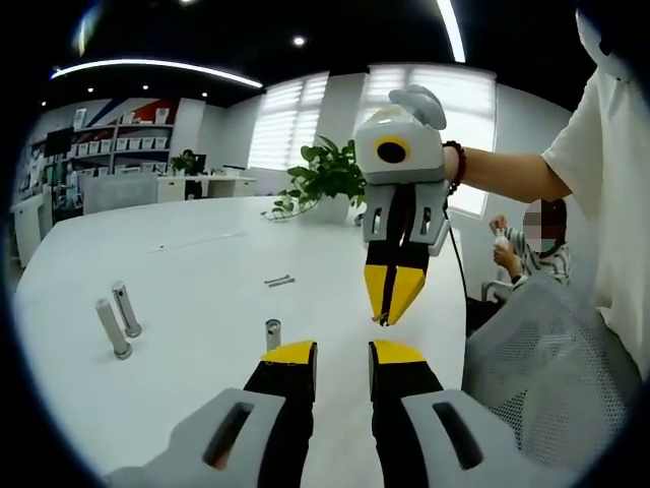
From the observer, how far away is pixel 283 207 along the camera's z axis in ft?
2.393

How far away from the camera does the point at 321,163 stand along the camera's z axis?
847mm

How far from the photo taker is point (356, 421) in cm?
14.5

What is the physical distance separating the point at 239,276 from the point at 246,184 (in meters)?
3.118

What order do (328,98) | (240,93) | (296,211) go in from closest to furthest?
1. (296,211)
2. (328,98)
3. (240,93)

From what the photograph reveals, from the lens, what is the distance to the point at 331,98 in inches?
103.93

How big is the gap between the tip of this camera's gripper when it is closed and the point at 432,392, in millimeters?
63

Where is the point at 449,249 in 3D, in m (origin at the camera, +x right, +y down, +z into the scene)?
(0.487, 0.007, 0.872)

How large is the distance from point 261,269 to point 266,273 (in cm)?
1.7

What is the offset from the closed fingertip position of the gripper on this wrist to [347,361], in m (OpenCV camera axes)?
(0.005, 0.069, 0.103)

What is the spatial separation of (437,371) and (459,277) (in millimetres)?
418

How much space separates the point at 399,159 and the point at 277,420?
0.176m

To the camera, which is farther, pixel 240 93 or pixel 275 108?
pixel 240 93

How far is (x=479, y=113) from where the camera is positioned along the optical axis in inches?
66.87

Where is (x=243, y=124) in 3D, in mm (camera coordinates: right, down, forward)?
(-2176, -2771, 3895)

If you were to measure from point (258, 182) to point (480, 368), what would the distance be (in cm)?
410.4

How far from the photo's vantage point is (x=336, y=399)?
167 millimetres

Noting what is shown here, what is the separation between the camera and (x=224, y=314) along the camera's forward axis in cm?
24.5

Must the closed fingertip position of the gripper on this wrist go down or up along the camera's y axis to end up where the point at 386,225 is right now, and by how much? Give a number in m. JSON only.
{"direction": "up", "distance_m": 0.078}

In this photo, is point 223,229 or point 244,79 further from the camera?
point 244,79

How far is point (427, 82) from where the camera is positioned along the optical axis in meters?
1.941

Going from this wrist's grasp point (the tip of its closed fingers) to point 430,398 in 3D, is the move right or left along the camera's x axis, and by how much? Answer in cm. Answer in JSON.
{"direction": "right", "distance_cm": 2.8}

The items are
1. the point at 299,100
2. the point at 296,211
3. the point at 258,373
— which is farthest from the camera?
the point at 299,100

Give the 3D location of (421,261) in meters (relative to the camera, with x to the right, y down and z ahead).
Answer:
(0.063, 0.011, 0.158)

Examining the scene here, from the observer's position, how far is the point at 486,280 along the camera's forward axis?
6.408 ft

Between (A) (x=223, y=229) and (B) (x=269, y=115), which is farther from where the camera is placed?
(B) (x=269, y=115)

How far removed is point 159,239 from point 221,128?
5.720 meters
